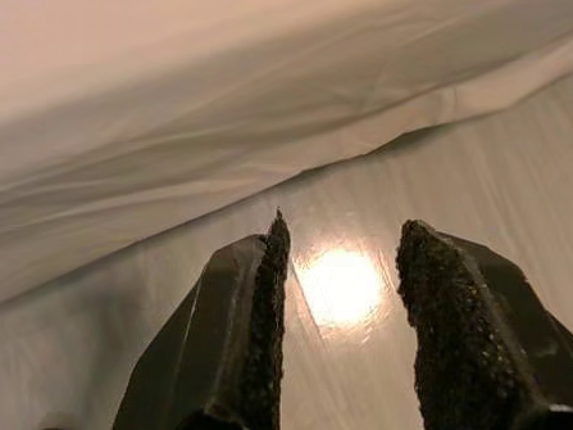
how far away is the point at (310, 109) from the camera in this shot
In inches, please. approximately 14.2 inches
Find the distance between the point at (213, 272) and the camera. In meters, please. approximately 0.082 meters
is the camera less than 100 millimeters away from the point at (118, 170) no
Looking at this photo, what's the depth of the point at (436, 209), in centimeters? approximately 70.7 centimeters
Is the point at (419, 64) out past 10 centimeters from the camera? yes
